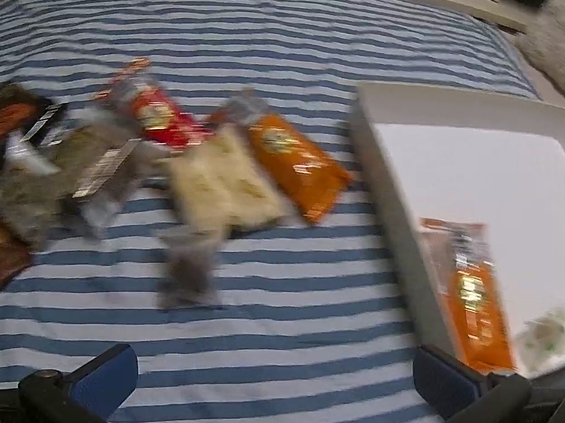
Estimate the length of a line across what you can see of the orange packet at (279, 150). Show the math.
Real span ≈ 12.0 cm
Edges: (228, 100), (334, 203)
Apparent span = √((334 − 228)² + (203 − 100)²) = 148 px
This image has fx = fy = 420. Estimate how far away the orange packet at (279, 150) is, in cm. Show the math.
Depth = focal length × real span ÷ apparent span = 420 × 12.0 ÷ 148 = 34.1 cm
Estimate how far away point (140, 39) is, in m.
0.382
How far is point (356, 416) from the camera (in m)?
0.246
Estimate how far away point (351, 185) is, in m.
0.344
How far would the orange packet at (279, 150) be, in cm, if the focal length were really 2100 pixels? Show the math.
Depth = focal length × real span ÷ apparent span = 2100 × 12.0 ÷ 148 = 170.3 cm
